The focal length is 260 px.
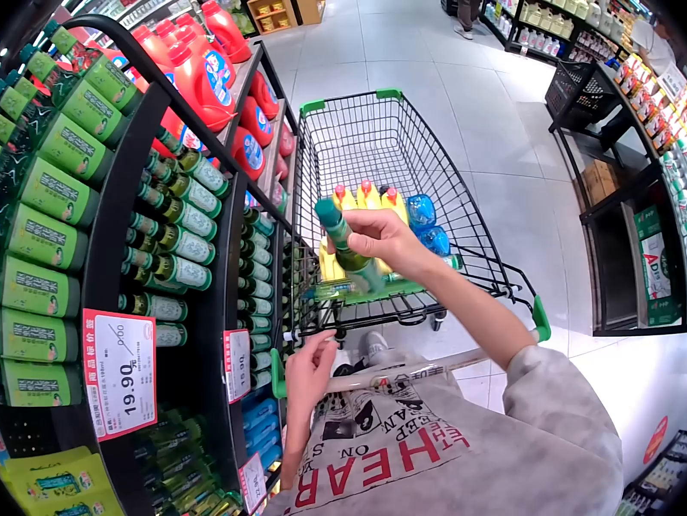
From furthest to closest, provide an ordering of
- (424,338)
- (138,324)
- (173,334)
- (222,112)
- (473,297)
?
(424,338)
(222,112)
(173,334)
(473,297)
(138,324)

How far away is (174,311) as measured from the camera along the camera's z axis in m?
0.422

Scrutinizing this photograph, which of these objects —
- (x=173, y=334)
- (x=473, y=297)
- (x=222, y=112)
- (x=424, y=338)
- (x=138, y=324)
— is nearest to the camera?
(x=138, y=324)

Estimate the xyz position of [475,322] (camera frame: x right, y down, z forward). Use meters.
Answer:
(0.173, 0.083, 0.307)

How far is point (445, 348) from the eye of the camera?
1308 mm

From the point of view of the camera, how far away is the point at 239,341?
0.480m

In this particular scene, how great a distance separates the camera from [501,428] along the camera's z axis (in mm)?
190

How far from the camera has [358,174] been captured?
1003 mm

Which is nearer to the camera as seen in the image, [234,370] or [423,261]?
[423,261]

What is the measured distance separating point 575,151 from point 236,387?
251.1 centimetres

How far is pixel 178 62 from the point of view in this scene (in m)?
0.446

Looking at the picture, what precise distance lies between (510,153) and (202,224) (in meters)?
1.928

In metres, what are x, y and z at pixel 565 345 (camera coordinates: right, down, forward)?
(1.392, 0.538, 1.143)

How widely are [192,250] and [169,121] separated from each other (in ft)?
1.072

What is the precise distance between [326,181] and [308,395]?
832 millimetres

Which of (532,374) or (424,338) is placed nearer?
(532,374)

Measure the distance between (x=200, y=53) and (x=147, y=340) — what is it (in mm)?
802

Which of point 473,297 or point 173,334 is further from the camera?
point 173,334

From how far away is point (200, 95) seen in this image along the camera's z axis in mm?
550

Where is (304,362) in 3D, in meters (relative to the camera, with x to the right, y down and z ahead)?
(-0.059, 0.156, 0.370)

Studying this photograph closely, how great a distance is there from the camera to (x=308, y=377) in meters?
0.358

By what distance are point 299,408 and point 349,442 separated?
97 mm

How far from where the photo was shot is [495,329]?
29.4 cm
